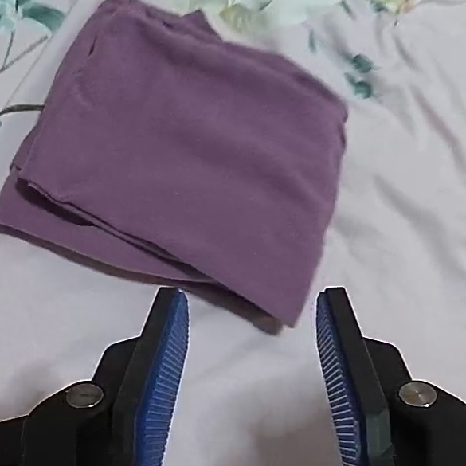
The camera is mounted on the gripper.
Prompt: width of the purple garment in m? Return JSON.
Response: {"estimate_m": 0.206}

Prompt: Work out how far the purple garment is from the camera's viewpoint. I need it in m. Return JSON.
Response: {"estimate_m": 0.313}

